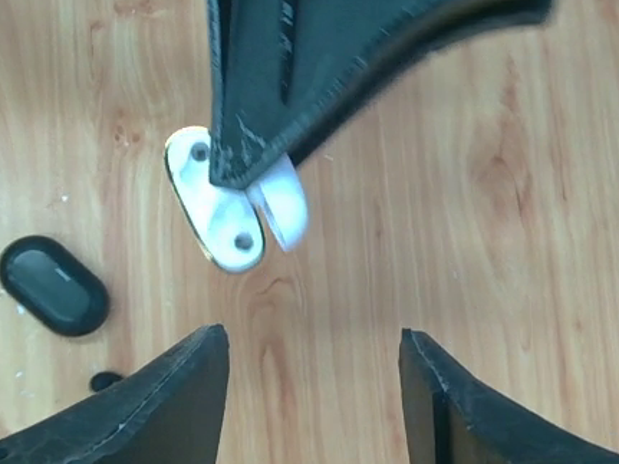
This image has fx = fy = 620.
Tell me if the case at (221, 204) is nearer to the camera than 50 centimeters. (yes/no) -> yes
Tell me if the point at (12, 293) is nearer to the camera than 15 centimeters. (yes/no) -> no
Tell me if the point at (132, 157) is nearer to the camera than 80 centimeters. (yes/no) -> yes
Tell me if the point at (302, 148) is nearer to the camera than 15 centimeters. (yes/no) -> no
